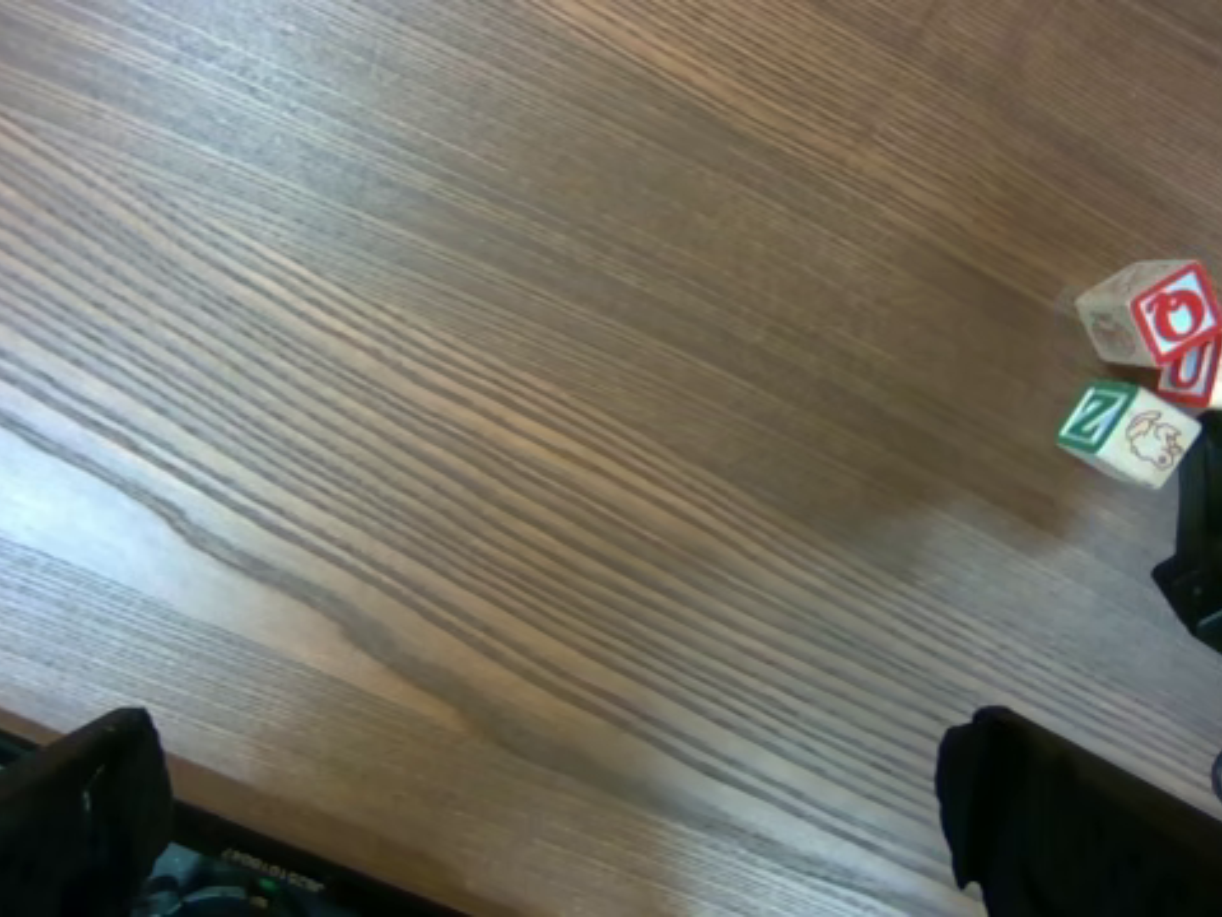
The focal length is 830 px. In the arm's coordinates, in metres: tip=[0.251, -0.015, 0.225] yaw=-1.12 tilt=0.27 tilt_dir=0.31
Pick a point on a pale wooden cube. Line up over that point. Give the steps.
Pale wooden cube: at (1129, 431)
Going straight down, the gripper lands at: (542, 433)
Offset right in the image ≈ 0.221 m
Offset up in the image ≈ 0.006 m
Image right, in the arm's axes = (cos(yaw), sin(yaw)) = (cos(-1.12), sin(-1.12)) = (0.436, -0.900)
Image up, in the arm's axes = (-sin(yaw), cos(yaw)) = (0.900, 0.436)
Move = offset right × image right + offset up × image up = 0.221 × (0.436, -0.900) + 0.006 × (0.900, 0.436) = (0.102, -0.196) m
New position = tip + move = (0.251, -0.015) + (0.102, -0.196) = (0.353, -0.211) m
Distance to move = √(0.102² + (-0.196)²) = 0.221 m
Lined up before moving (within 0.02 m)? 0.221 ≥ 0.02, so no
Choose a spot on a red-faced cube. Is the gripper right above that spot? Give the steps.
Red-faced cube: at (1151, 314)
Going straight down, the gripper lands at: (542, 433)
Offset right in the image ≈ 0.223 m
Offset up in the image ≈ 0.050 m
Image right, in the arm's axes = (cos(yaw), sin(yaw)) = (cos(-1.12), sin(-1.12)) = (0.436, -0.900)
Image up, in the arm's axes = (-sin(yaw), cos(yaw)) = (0.900, 0.436)
Move = offset right × image right + offset up × image up = 0.223 × (0.436, -0.900) + 0.050 × (0.900, 0.436) = (0.142, -0.179) m
New position = tip + move = (0.251, -0.015) + (0.142, -0.179) = (0.393, -0.194) m
Distance to move = √(0.142² + (-0.179)²) = 0.228 m
Lined up (within 0.02 m)? 0.228 ≥ 0.02, so no
